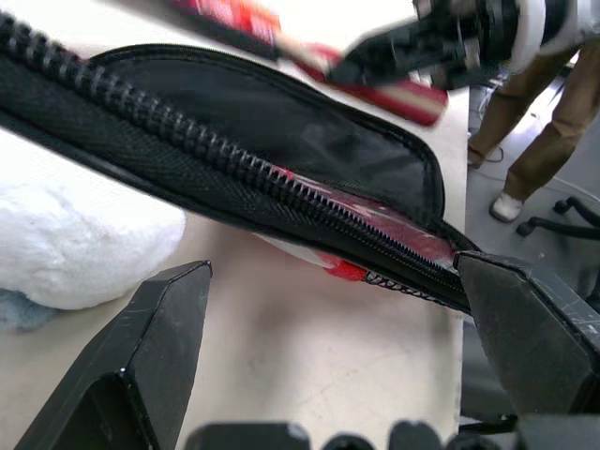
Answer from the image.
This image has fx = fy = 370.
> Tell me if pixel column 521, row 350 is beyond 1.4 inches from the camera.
Yes
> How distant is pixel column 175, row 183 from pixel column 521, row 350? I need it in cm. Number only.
8.1
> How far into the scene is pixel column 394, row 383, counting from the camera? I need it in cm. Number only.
16.9
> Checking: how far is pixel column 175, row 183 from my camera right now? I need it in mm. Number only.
80
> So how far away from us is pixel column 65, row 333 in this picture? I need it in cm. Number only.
15.2
